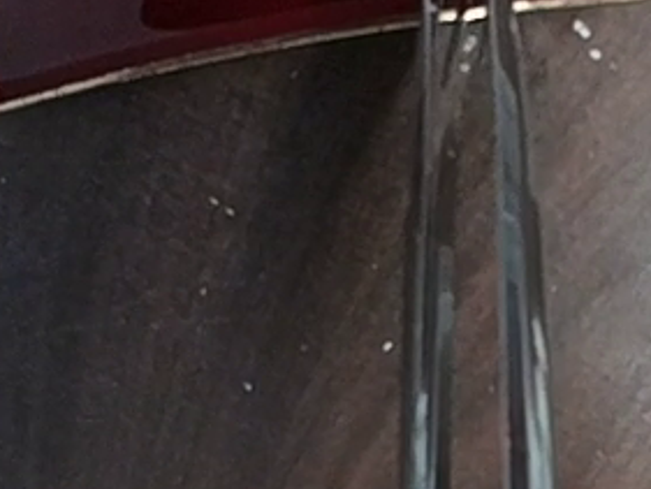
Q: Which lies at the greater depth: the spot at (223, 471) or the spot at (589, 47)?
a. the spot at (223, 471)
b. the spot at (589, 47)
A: a
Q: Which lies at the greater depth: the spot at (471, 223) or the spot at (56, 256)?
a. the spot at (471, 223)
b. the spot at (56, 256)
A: b
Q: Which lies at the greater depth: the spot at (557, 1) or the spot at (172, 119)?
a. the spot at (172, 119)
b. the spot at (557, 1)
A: a
